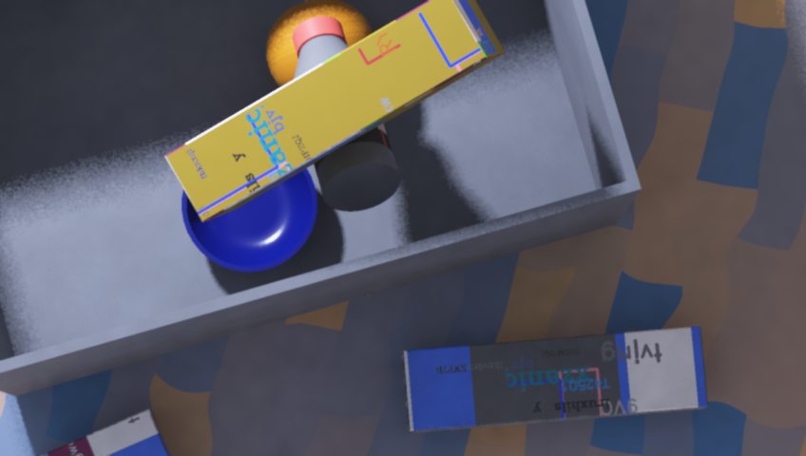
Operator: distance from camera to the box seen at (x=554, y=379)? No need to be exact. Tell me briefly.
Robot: 1.6 m from the camera.
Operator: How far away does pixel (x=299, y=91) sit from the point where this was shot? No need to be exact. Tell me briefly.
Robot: Maybe 1.4 m.
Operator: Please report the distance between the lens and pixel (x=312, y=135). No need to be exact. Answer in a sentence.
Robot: The depth is 1.4 m.
